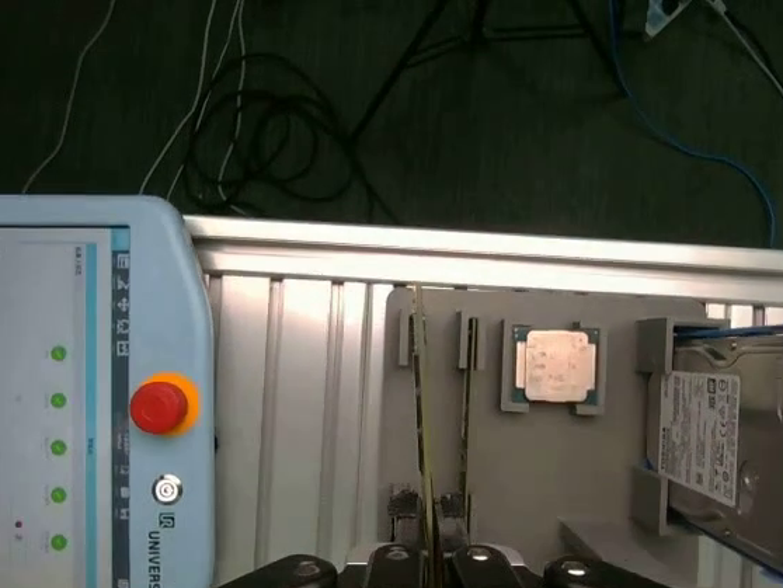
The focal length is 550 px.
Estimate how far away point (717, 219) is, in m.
1.202
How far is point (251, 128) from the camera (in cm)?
120.1
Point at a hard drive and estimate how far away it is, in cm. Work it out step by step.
Location: (754, 445)
Edge pixels: (748, 337), (748, 556)
Size in pixels = 556 - 337 = 219 px
Actual size: about 10.0 cm
Distance from the camera = focal length * actual size / size in pixels = 550 * 10.0 / 219 = 25.1 cm
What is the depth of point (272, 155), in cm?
119.9
